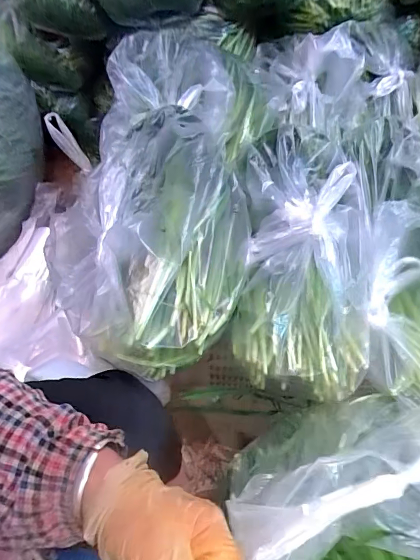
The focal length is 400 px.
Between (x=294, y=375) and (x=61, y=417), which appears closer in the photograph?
(x=61, y=417)

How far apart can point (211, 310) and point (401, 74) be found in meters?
0.54

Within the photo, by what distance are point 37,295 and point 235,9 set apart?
78.0cm

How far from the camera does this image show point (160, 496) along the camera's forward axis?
0.826 feet

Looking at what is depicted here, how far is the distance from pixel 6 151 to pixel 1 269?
0.26m

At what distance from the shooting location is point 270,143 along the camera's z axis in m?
0.57

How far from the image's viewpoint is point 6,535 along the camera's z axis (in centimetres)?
28.0

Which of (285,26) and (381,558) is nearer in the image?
(381,558)

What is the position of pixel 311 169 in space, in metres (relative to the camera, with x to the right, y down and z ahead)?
(0.131, -0.143, 0.520)

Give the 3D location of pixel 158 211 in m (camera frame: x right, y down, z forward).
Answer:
(-0.058, -0.077, 0.454)

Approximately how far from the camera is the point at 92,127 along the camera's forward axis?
3.793ft

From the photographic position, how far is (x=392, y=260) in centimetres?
41.3

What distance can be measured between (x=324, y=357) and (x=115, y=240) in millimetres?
244

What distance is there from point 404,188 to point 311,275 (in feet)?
0.53

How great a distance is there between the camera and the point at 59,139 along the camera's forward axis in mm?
958

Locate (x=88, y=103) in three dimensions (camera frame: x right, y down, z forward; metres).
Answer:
(-0.339, -0.492, 1.121)

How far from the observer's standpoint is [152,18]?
2.780ft

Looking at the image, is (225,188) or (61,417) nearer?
(61,417)

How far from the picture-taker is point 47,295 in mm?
900

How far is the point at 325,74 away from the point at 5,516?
0.72m

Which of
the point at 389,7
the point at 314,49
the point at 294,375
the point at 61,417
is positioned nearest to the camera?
the point at 61,417

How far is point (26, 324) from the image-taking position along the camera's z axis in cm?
85.8

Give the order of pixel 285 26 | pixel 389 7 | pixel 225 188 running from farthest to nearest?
pixel 285 26 → pixel 389 7 → pixel 225 188
